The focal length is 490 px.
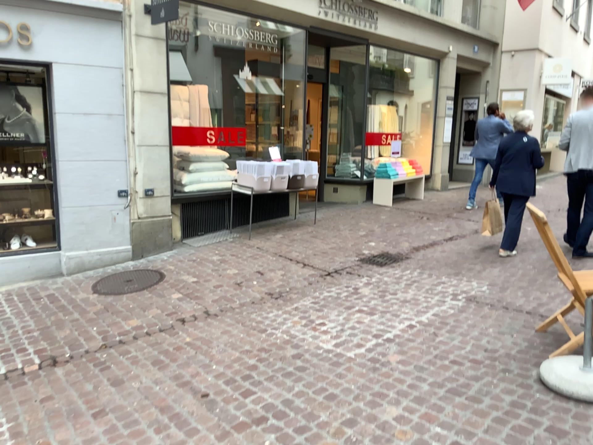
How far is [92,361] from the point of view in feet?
11.0

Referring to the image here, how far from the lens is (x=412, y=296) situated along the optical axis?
4.17 metres

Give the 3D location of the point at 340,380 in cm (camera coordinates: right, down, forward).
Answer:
(29, 92, 284)

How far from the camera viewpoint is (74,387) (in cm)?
302

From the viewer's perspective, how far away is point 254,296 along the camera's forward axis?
446cm

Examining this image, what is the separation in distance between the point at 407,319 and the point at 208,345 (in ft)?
4.87

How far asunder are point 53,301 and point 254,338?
7.62 feet

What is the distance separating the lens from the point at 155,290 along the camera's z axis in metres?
4.85

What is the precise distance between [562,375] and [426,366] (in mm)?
718

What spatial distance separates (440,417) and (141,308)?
9.36 ft

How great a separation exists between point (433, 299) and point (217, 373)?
1.96m

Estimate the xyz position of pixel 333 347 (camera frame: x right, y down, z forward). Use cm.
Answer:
(28, 84, 329)

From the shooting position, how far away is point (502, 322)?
3479 millimetres

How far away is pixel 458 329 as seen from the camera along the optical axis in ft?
11.2

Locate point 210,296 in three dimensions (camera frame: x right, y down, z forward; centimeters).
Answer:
(-75, 69, 454)

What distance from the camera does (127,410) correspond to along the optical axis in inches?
106

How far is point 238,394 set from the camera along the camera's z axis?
277cm
